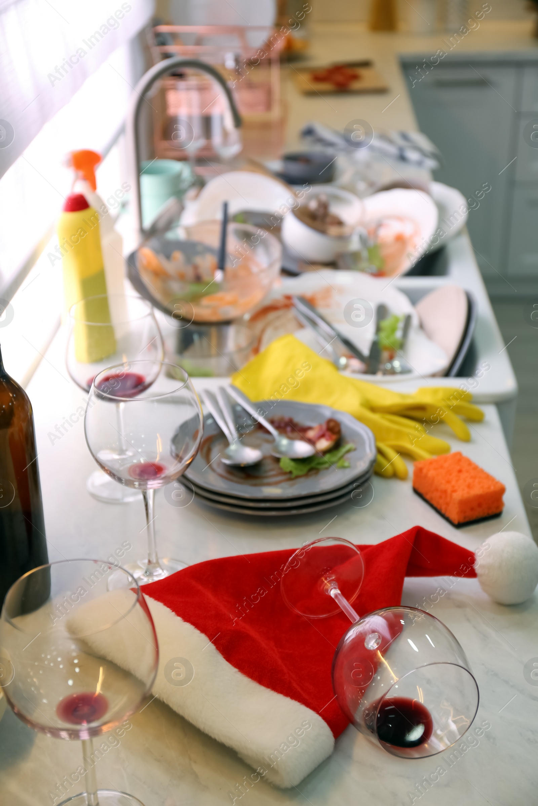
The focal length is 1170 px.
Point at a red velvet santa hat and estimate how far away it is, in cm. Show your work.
Location: (272, 650)
Edges: (173, 708), (453, 543)
Size in the image = √((453 − 173)² + (708 − 543)²) = 325 px
Real size ≈ 27.3 cm
Depth = focal length × real size / size in the image = 1170 × 27.3 / 325 = 98.3 cm
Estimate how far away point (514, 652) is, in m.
1.029
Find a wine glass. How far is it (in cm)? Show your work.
Location: (145, 438)
Edges: (139, 361), (153, 580)
Size in the image = √((153 − 139)² + (580 − 361)²) = 219 px
Real size ≈ 19.9 cm
Depth = focal length × real size / size in the image = 1170 × 19.9 / 219 = 106.3 cm
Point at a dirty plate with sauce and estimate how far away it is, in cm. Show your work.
Location: (270, 470)
Edges: (185, 473), (375, 452)
Size in the image = √((375 − 185)² + (473 − 452)²) = 191 px
Real size ≈ 19.4 cm
Depth = focal length × real size / size in the image = 1170 × 19.4 / 191 = 118.8 cm
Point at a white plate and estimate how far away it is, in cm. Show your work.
Location: (362, 338)
Edges: (283, 280), (448, 365)
Size in the image = √((448 − 283)² + (365 − 280)²) = 186 px
Real size ≈ 25.7 cm
Depth = focal length × real size / size in the image = 1170 × 25.7 / 186 = 161.7 cm
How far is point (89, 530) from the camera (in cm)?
116.5
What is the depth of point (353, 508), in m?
1.190
